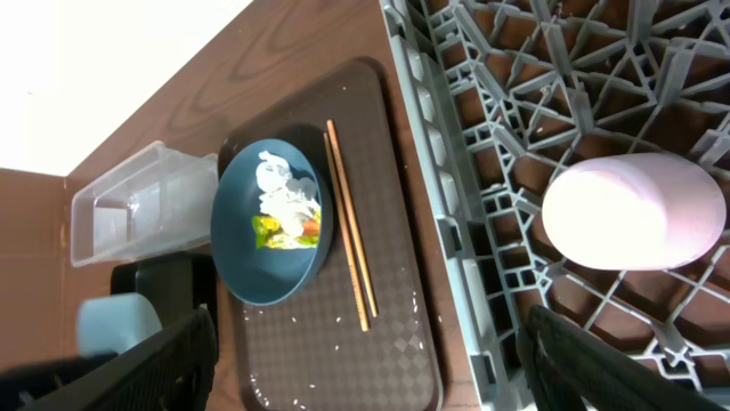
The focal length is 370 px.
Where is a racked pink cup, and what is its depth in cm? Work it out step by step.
Pixel: (634, 204)
Opposite edges: (634, 154), (634, 270)
Size in pixels = 270 − 154 = 116 px
Real size ≈ 5.8 cm
Depth = focal length × real size ÷ size in pixels = 370 × 5.8 ÷ 116 = 18.5 cm
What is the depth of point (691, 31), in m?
0.265
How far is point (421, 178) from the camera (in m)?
0.387
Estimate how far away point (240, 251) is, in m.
0.505
